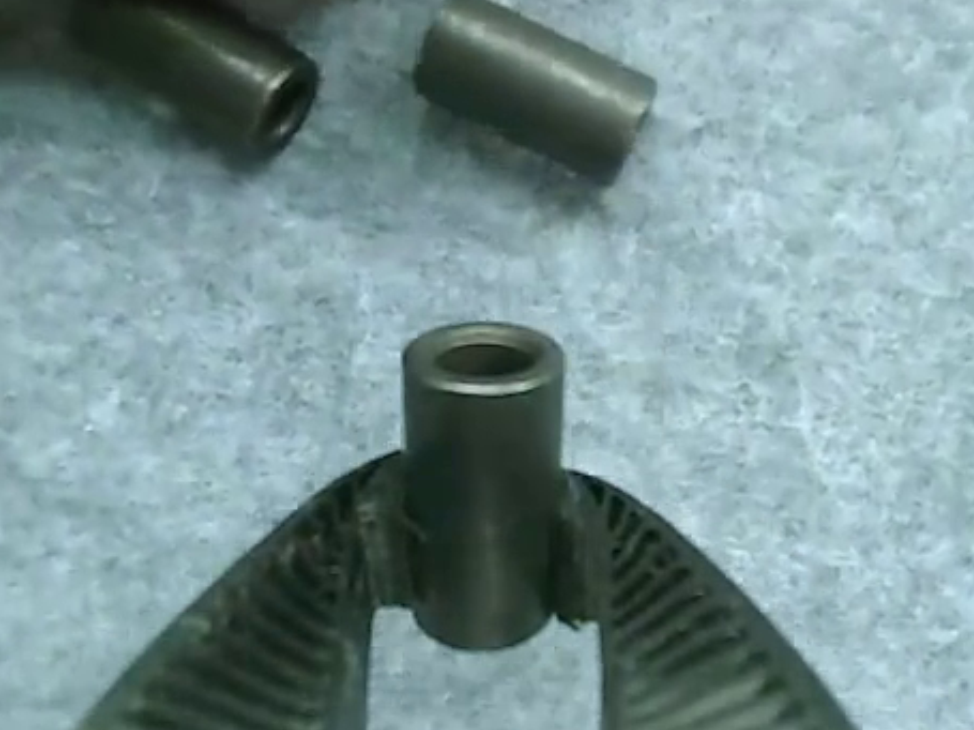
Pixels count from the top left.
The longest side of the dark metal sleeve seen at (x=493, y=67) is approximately 3.5 centimeters.
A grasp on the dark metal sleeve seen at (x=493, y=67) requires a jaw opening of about 1.7 centimeters.
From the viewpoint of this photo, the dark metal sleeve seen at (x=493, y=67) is 14.5 centimeters away.
